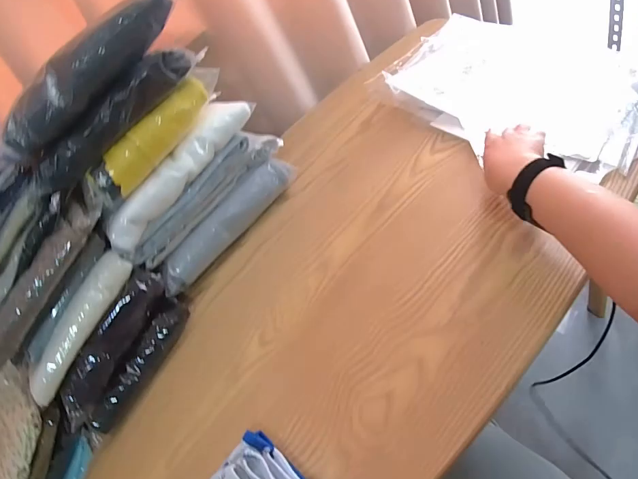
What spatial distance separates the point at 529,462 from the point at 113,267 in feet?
2.096

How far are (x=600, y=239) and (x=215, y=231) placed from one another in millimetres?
509

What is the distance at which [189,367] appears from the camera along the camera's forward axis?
1.854 feet

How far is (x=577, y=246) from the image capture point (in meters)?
0.311

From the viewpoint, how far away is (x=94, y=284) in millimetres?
513

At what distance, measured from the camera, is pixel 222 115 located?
57.1 cm

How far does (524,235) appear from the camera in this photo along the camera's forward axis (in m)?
0.465

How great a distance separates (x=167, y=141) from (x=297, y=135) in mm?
289

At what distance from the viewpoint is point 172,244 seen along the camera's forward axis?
0.600m

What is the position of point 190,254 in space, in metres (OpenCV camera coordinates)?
(-0.195, 0.020, 0.613)

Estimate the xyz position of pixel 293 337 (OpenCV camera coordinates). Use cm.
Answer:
(-3.4, 12.3, 52.1)

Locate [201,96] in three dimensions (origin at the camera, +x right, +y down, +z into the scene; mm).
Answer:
(-167, -193, 536)

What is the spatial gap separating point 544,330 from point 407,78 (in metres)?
0.487

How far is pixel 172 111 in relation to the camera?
519 millimetres

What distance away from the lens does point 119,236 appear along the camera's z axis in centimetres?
51.4

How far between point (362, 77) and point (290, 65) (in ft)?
0.488

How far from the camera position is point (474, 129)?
56.4 cm

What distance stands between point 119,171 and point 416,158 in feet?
1.383
